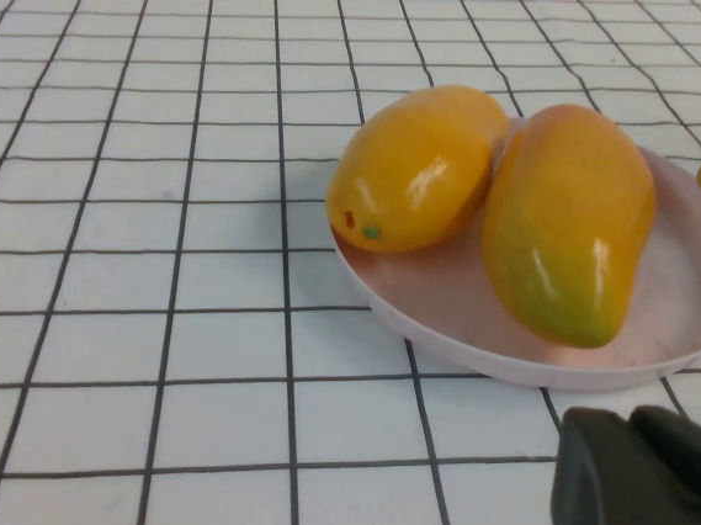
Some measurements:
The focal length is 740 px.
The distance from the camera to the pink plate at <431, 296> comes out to 32cm.
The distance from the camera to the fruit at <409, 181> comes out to 30cm.
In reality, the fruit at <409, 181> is 6cm wide.
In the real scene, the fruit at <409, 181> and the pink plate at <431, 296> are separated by 5cm, point to point.
